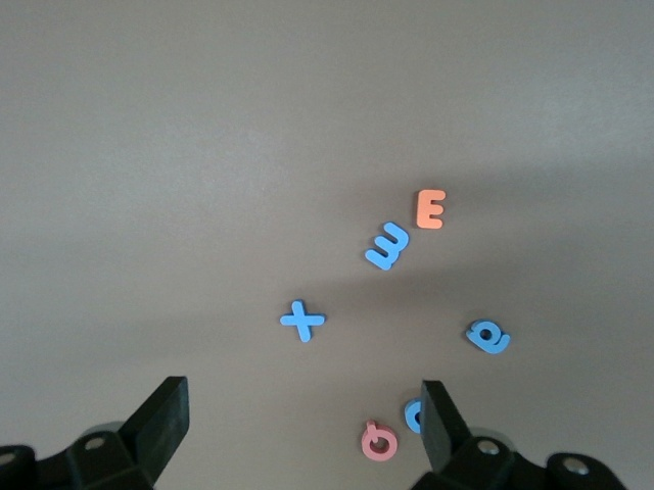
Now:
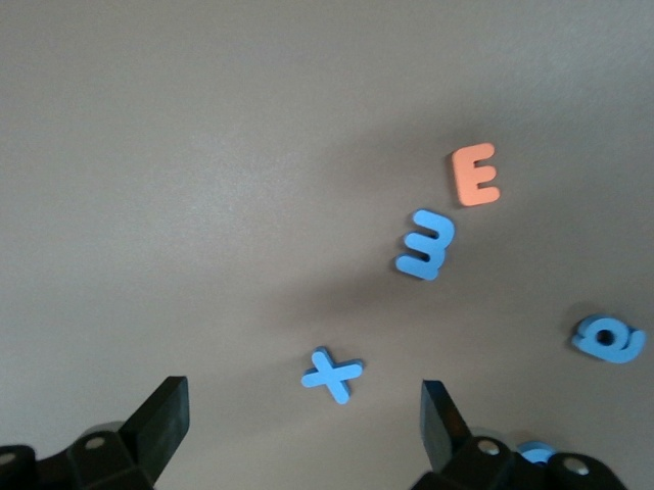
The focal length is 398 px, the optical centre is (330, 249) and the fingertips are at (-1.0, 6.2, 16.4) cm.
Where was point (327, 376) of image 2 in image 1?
[299, 320]
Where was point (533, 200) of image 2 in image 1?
[463, 234]
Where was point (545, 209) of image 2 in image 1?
[468, 242]
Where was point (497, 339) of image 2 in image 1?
[418, 321]
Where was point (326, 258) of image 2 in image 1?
[319, 239]
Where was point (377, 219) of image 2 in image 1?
[360, 222]
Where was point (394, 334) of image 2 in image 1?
[352, 302]
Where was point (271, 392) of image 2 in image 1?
[255, 323]
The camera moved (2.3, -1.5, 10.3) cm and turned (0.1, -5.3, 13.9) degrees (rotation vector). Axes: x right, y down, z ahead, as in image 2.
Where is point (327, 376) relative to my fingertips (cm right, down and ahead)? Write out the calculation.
In image 1: (299, 320)
Lens distortion: small
Corrected for the turn = (299, 320) rotated by (-0.1, 5.3, -13.9) degrees = (354, 322)
Parallax in y = 322 − 376 = -54 px
Pixels from centre = 322 − 249 = 73 px
Depth = (focal length × move down − pixels from centre × move ahead) ÷ parallax = (398 × (-1.5) − 73 × 10.3) ÷ (-54) = (-597 − 751.9) ÷ (-54) = -1348.9 ÷ (-54) = 25.0 cm
Right of the camera ≈ -0.1 cm
Down from the camera ≈ 8.1 cm
Offset = (right, down, depth) − fingertips = (-0.1, 8.1, 25.0) − (-1.0, 6.2, 16.4) = (0.9, 1.9, 8.6) cm
Between the fingers? no
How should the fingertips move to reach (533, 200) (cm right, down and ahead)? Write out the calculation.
In image 1: (463, 234)
Lens distortion: small
Corrected for the turn = (463, 234) rotated by (-0.1, 5.3, -13.9) degrees = (497, 197)
Parallax in x = 497 − 533 = -36 px
Pixels from centre = 497 − 330 = 167 px
Depth = (focal length × move right − pixels from centre × move ahead) ÷ parallax = (398 × 2.3 − 167 × 10.3) ÷ (-36) = (915.4 − 1720.1) ÷ (-36) = -804.7 ÷ (-36) = 22.4 cm
Right of the camera ≈ 11.6 cm
Down from the camera ≈ -2.8 cm
Offset = (right, down, depth) − fingertips = (11.6, -2.8, 22.4) − (-1.0, 6.2, 16.4) = (12.6, -9.0, 6.0) cm
Between the fingers? no
